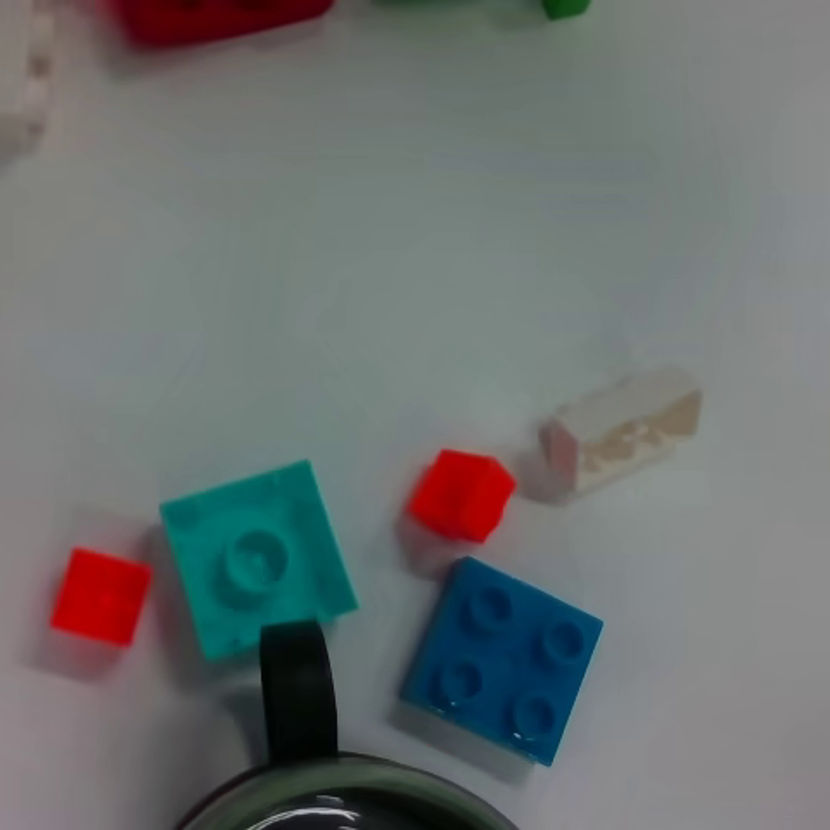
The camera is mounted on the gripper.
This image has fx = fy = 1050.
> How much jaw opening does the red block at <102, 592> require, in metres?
0.015 metres or so.
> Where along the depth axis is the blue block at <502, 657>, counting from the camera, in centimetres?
It's roughly 20.8 centimetres from the lens.
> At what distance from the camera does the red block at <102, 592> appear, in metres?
Close to 0.199 metres.
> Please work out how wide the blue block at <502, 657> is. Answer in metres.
Maybe 0.031 metres.
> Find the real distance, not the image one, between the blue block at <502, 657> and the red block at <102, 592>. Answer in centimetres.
Estimated: 7.9 centimetres.
